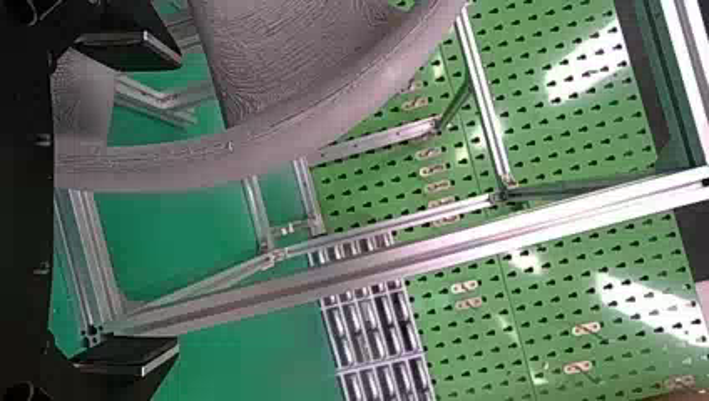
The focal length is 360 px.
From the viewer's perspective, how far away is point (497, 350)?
1.042m

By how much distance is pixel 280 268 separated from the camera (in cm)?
71.6

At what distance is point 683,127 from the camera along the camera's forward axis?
22.1cm

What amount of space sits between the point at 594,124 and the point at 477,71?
25.20 inches

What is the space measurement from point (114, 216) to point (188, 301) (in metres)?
0.131

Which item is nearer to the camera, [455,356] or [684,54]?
[684,54]

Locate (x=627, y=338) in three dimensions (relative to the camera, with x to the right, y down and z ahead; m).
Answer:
(0.773, 0.384, 1.016)

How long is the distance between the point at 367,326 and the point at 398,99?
643 mm

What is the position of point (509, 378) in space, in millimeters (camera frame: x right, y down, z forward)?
(443, 506, 1037)

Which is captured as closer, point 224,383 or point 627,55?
point 224,383

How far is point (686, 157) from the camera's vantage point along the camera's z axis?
0.222 m

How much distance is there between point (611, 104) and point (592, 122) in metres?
0.074

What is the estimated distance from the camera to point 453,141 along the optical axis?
3.439ft

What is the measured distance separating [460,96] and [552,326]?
0.745 m

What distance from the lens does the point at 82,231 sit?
0.250 m

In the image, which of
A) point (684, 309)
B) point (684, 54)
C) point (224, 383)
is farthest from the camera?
point (684, 309)

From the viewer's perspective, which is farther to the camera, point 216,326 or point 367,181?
point 367,181

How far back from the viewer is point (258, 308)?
0.238m

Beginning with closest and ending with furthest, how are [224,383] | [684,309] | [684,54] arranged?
[684,54] → [224,383] → [684,309]

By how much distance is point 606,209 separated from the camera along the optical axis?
22.0 centimetres

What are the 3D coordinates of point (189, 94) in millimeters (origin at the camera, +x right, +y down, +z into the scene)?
(-182, -120, 393)

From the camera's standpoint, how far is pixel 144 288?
32.0 cm

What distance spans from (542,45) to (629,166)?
16.68 inches
